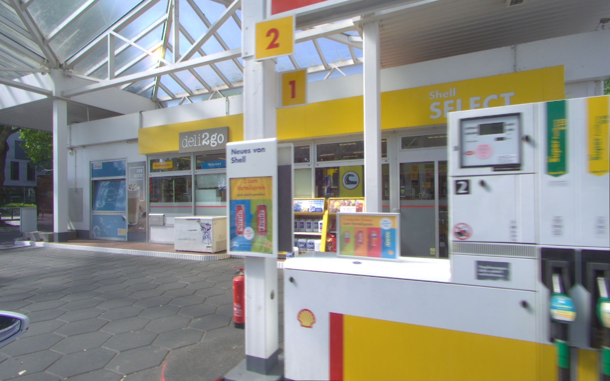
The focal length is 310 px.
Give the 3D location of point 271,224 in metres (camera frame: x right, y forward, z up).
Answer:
(-0.26, 2.37, -0.20)

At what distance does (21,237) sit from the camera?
536 inches

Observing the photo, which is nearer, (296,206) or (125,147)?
(296,206)

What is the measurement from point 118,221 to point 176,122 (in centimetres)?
423

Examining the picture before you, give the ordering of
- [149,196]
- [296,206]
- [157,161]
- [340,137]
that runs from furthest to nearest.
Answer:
[157,161] > [149,196] > [340,137] > [296,206]

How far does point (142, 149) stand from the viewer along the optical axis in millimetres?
10059

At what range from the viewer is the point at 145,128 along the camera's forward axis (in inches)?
394

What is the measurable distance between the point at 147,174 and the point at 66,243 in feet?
11.5

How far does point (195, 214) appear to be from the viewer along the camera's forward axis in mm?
9462

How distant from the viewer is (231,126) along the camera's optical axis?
8616 mm

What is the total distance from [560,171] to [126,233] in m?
12.0

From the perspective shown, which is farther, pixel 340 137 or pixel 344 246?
pixel 340 137

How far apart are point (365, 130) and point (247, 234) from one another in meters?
4.34

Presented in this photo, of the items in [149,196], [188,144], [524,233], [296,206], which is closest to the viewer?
[524,233]

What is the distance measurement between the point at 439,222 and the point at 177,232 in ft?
22.1

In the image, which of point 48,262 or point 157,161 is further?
point 157,161

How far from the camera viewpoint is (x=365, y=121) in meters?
6.50

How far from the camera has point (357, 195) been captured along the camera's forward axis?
7.53 metres

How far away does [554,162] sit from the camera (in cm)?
159

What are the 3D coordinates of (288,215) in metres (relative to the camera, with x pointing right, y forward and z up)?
(-0.14, 2.59, -0.15)

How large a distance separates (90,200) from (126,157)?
241cm

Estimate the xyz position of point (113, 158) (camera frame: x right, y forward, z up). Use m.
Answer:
(-6.80, 11.07, 1.30)

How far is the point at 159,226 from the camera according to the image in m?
10.2
